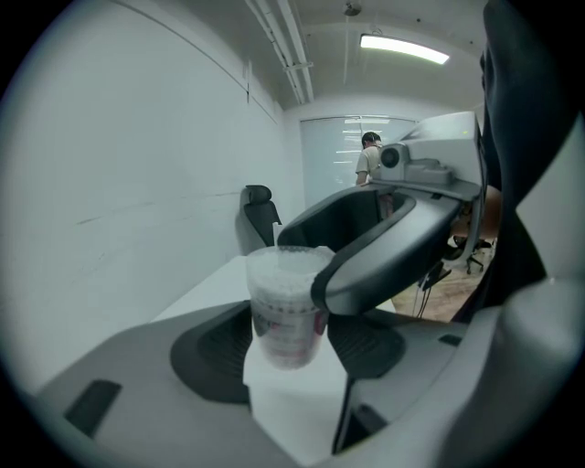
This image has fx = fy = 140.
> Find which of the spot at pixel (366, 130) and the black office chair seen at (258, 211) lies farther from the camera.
The spot at pixel (366, 130) is deeper.
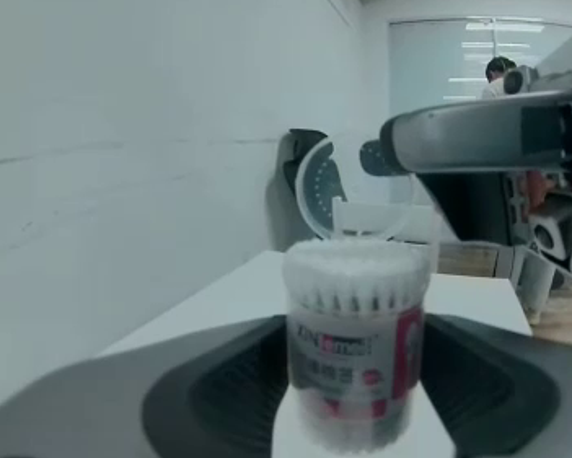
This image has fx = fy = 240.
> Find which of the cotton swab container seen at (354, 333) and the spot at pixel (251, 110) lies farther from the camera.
The spot at pixel (251, 110) is deeper.
